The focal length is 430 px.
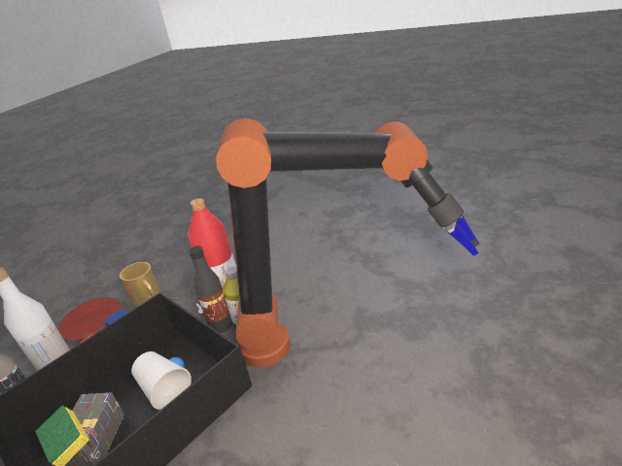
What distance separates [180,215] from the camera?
64.10 inches

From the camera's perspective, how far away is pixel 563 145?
66.33 inches

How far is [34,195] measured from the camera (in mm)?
1993

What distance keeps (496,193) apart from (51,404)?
137.0 cm

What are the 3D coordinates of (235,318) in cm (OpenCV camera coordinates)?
(-18.1, 20.7, 104.4)

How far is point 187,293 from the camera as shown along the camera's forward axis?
121.6cm

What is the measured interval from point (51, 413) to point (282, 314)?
1.757 ft

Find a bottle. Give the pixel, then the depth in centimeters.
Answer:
(30, 325), 90.6 centimeters

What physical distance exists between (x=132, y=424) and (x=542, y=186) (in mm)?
1374

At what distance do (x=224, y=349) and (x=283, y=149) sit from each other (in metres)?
0.44

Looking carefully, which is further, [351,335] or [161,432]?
[351,335]

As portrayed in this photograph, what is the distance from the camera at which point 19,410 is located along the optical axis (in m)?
0.86

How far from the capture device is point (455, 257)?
118.7cm

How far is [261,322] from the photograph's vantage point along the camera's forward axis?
0.90 metres

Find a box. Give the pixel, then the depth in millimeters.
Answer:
(96,426), 802 millimeters

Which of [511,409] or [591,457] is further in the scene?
[511,409]

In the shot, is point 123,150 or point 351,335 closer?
point 351,335

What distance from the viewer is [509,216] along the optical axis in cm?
131.8

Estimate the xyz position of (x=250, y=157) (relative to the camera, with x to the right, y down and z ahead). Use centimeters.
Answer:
(-9.9, -12.3, 70.5)

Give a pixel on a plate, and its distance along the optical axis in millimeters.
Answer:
[87,317], 1178 millimeters

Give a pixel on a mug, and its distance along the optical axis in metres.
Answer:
(141, 284), 1.161 metres
